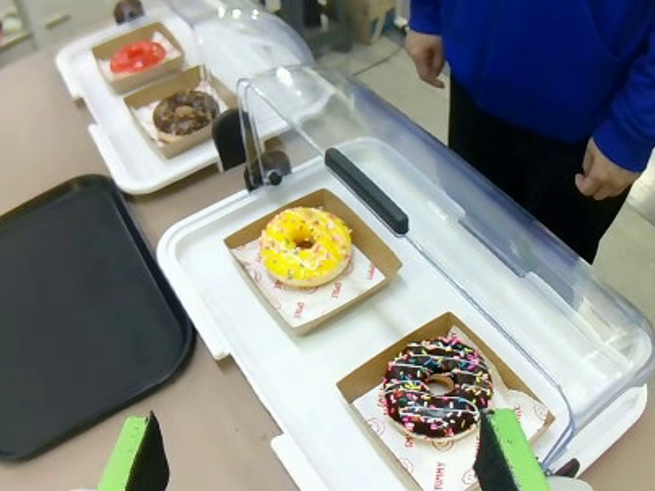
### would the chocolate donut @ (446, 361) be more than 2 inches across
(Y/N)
Y

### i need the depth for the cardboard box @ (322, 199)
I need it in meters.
around 0.649 meters

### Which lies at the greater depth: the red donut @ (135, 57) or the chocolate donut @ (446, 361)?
the red donut

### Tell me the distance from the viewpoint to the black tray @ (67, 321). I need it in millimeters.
around 580 millimeters

